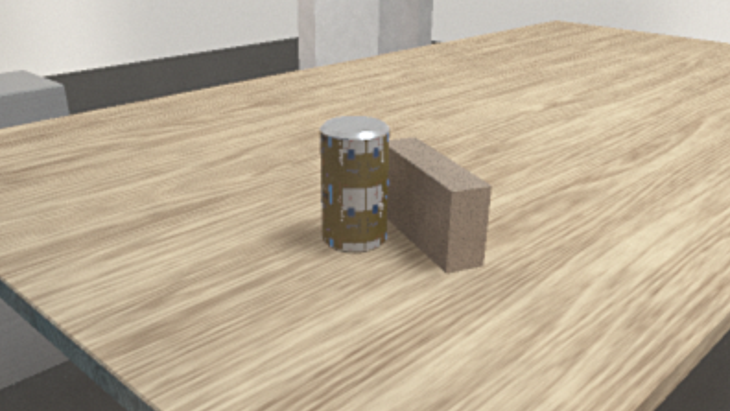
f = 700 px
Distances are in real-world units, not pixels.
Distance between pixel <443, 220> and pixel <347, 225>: 3.7 in
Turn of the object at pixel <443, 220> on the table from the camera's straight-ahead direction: 23°
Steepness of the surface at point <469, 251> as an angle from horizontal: 90°
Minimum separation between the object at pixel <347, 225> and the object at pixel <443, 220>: 0.8 in
